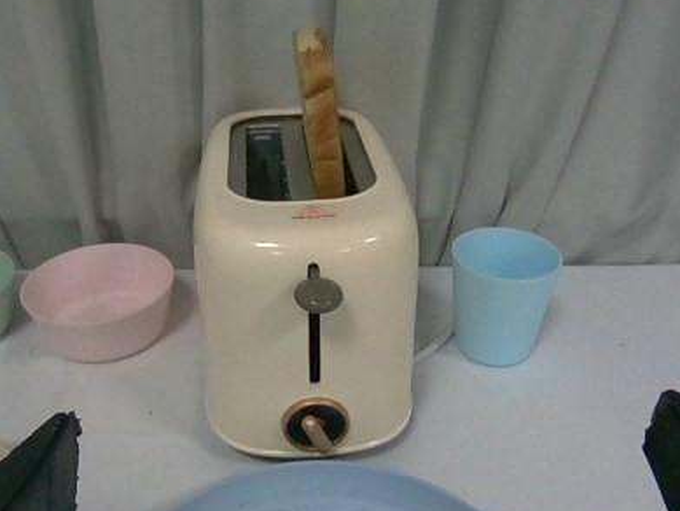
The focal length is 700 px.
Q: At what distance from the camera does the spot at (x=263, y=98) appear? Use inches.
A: It's roughly 20.0 in from the lens.
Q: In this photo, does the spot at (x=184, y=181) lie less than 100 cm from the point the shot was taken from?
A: Yes.
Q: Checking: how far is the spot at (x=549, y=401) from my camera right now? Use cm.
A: Maybe 48.0 cm.
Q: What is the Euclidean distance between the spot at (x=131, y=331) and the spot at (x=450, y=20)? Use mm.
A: Estimated: 316 mm.
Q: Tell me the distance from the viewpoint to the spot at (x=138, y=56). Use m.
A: The depth is 0.477 m.
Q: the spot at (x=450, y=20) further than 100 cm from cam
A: No.
